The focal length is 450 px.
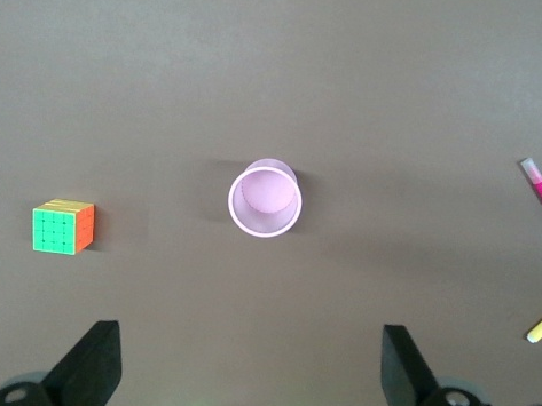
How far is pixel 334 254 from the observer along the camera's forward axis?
0.657 meters

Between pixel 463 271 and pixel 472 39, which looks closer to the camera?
pixel 472 39

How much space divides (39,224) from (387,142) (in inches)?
19.37

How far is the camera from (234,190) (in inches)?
21.57

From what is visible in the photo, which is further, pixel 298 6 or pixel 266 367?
pixel 266 367

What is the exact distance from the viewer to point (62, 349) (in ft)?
2.356

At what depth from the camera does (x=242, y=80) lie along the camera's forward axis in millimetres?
608

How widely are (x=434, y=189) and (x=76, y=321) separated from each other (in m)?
0.582

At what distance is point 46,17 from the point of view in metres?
0.603

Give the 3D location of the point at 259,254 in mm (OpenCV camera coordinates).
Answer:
(-17, 76, 664)

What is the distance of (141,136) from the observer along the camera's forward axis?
63.4cm

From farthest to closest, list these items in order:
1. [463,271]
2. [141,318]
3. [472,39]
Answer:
1. [141,318]
2. [463,271]
3. [472,39]

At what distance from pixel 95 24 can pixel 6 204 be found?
11.77 inches

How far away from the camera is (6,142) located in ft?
2.119

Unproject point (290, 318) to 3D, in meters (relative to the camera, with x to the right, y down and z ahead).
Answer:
(0.030, 0.176, 0.684)

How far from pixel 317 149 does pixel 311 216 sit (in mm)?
99

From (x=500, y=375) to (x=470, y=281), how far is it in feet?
0.540

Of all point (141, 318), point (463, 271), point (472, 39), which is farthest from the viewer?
point (141, 318)

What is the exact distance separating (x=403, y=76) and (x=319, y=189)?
195 mm

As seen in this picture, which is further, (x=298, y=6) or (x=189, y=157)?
(x=189, y=157)

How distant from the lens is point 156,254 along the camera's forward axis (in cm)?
67.3

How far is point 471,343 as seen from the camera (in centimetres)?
67.7

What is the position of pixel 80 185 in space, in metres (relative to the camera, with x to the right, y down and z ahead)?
(-0.279, -0.026, 0.655)
